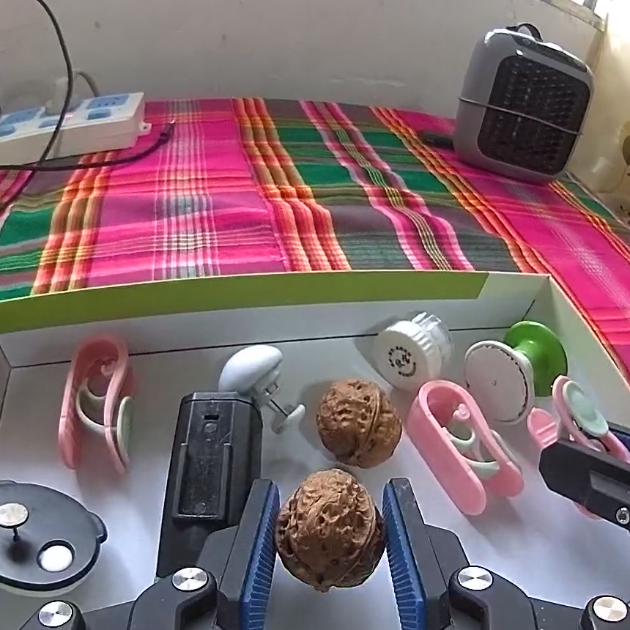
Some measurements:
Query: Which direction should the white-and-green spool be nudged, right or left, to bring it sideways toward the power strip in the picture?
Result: Left
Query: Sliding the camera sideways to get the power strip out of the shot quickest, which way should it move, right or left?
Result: Right
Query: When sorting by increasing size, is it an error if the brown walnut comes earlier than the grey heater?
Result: No
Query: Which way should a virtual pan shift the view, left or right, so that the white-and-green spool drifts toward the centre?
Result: Right
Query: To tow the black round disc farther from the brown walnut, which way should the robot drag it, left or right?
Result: Left
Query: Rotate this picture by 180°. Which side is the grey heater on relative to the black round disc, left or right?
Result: Left
